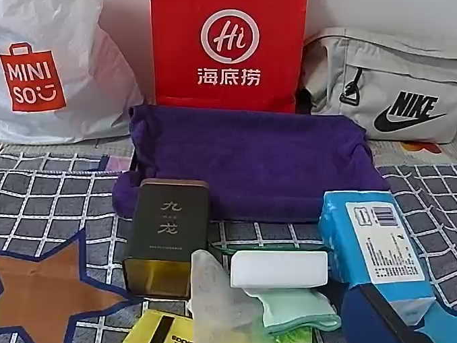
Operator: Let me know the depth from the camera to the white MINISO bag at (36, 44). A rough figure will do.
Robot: 50 cm
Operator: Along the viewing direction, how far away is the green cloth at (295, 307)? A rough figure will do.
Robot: 34 cm
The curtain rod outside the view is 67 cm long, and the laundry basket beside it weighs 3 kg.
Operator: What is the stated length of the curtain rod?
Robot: 67 cm
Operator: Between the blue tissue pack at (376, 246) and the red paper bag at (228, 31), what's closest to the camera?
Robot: the blue tissue pack
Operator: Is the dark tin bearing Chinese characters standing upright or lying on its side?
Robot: The tin is standing upright.
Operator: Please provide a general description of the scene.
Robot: Several items are arranged on a patterned fabric surface, including a dark tin bearing Chinese characters, a blue and white package, a white block-shaped object and a pale green cloth. A purple cloth lies behind them. At the back are a white Miniso bag, a red bag with white lettering and a light-coloured Nike bag.
